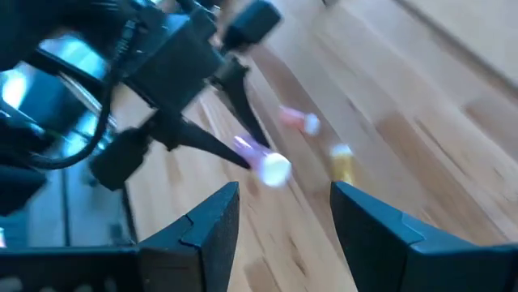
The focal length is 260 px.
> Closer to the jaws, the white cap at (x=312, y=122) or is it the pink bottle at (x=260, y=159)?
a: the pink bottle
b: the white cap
a
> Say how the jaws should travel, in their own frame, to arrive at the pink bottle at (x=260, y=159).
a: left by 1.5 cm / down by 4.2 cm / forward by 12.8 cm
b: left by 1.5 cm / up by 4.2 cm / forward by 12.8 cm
a
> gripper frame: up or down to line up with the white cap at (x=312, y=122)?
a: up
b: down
b
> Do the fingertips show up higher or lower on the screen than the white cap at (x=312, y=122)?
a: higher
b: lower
b
